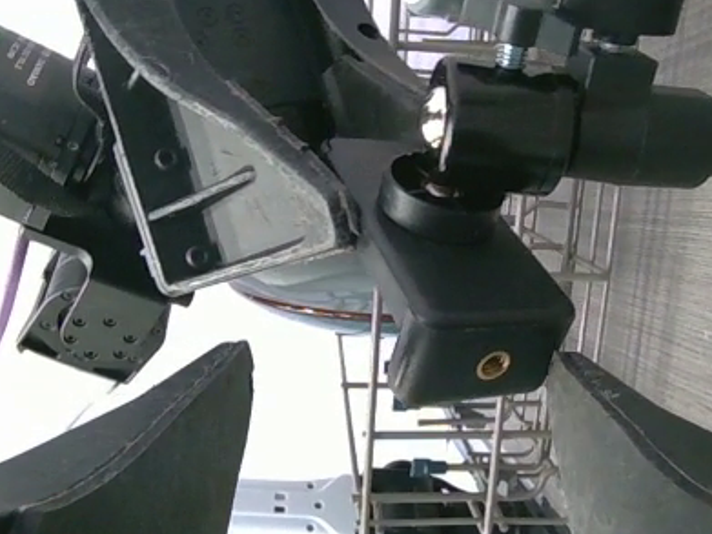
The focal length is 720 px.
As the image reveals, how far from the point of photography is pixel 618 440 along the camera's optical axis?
0.309 ft

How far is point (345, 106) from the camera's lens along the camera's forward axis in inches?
8.79

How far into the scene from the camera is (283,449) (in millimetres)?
872

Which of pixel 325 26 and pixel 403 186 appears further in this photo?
pixel 325 26

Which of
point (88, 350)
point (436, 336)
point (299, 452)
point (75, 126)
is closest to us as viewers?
point (436, 336)

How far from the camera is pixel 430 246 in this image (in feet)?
0.49

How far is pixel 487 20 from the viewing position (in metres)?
0.14

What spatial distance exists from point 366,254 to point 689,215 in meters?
0.27

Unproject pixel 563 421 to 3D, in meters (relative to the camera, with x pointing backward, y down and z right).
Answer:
(-0.127, 0.028, 0.038)

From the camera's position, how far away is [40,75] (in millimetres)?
272

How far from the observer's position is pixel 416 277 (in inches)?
5.53

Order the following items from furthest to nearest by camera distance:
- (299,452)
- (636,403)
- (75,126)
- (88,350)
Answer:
(299,452) > (88,350) > (75,126) > (636,403)

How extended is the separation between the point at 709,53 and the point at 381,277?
0.941 ft

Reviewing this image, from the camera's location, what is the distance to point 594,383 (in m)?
0.11

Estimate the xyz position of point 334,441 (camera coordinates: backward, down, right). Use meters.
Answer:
(-0.880, 0.215, -0.026)

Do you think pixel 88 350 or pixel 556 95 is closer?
pixel 556 95

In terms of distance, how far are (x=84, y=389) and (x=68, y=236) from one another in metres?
0.11

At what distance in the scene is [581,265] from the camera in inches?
19.66

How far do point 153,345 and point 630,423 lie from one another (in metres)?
0.28

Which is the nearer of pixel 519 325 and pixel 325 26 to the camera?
pixel 519 325

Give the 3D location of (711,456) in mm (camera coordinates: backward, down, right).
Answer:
(-83, 23, 43)

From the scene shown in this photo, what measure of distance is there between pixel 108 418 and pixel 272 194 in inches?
3.18

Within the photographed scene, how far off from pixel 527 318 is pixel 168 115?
0.12 m
